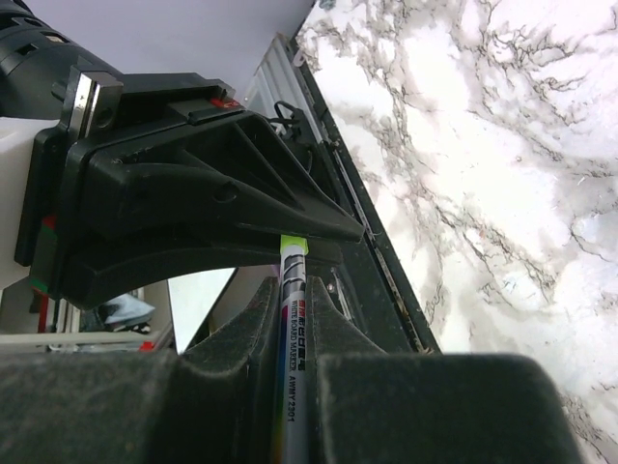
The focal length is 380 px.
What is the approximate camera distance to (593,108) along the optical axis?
272 mm

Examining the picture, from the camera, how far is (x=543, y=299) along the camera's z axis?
0.935 ft

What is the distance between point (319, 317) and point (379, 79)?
419mm

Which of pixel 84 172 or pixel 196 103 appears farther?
pixel 196 103

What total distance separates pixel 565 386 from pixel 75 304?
307 millimetres

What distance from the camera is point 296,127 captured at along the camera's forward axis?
0.572 m

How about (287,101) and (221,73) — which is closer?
(287,101)

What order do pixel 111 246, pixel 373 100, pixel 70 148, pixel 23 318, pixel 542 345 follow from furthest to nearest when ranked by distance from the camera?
1. pixel 23 318
2. pixel 373 100
3. pixel 542 345
4. pixel 111 246
5. pixel 70 148

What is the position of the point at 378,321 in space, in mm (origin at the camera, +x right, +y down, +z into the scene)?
(73, 96, 417)

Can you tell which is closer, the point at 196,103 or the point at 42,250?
the point at 42,250

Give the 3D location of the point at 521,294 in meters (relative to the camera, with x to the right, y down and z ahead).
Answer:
(0.166, 0.048, 0.298)

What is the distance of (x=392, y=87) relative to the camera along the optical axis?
437mm

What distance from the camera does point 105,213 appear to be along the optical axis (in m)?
0.103

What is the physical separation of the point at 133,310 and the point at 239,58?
5.314 feet

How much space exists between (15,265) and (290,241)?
97 millimetres

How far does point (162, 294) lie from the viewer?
6.691 feet

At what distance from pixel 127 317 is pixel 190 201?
2028mm

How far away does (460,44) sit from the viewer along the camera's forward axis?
1.211ft

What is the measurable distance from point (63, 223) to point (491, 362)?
115 millimetres

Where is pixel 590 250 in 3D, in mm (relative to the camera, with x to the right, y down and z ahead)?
(197, 12, 264)

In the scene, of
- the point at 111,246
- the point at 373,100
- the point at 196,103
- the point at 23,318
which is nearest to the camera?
the point at 111,246

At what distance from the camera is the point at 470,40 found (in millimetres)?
361

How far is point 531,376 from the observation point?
0.034 metres
